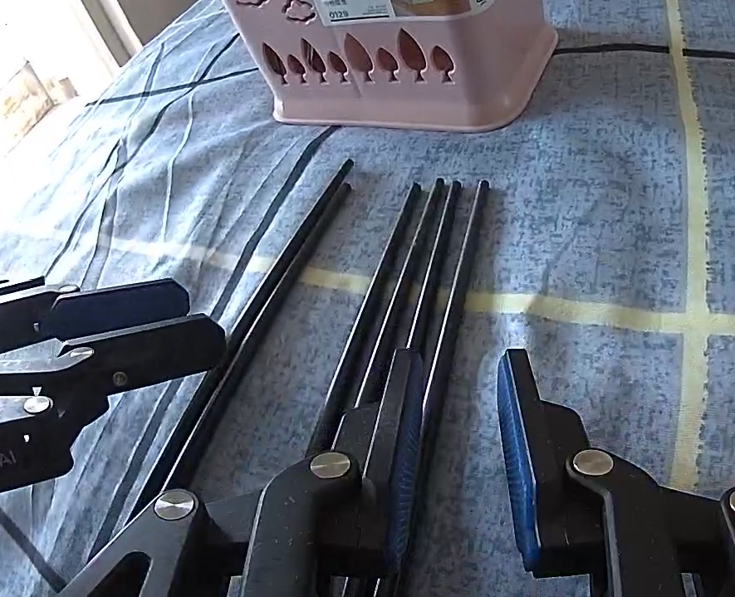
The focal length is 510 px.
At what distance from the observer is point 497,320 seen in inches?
5.81

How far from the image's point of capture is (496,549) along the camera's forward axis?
4.39 inches

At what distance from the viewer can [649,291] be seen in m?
0.13

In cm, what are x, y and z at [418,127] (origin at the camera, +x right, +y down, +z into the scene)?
(2.2, -7.7, 22.1)

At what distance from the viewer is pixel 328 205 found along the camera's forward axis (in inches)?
8.07

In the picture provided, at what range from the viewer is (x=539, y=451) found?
83 millimetres

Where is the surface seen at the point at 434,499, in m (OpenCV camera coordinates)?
(0.016, 0.052, 0.125)

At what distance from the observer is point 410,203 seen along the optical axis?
0.617 ft

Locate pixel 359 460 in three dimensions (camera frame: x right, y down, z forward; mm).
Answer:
(-2, 29, 88)

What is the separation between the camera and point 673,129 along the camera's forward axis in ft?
0.53

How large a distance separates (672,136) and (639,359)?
96 millimetres

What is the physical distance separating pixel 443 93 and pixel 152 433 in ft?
0.59

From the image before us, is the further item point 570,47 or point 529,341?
point 570,47

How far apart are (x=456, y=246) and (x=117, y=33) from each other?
4.814 feet

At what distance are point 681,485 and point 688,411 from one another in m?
0.02

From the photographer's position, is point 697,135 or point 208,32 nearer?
point 697,135

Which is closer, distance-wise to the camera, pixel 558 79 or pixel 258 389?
pixel 258 389

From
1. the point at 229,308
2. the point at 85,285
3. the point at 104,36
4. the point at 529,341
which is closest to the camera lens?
the point at 529,341

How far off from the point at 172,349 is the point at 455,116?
147 millimetres

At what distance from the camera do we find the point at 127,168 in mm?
307

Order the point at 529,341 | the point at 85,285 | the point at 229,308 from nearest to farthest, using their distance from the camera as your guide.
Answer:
1. the point at 529,341
2. the point at 229,308
3. the point at 85,285

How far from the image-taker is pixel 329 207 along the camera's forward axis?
20.4 cm

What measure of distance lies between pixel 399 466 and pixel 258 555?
31mm
